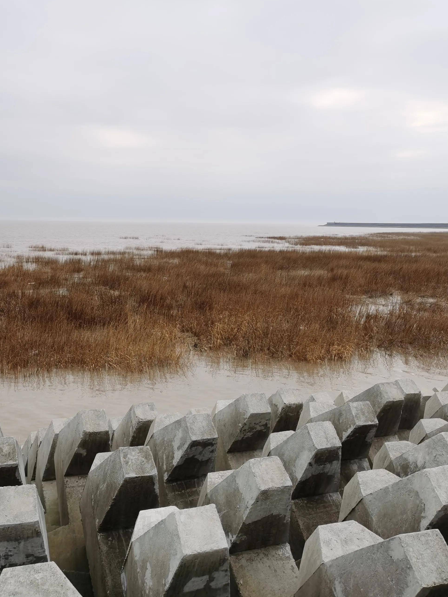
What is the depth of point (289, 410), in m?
3.000
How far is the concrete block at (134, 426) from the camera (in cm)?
263.3
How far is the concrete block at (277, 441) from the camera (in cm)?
233.2
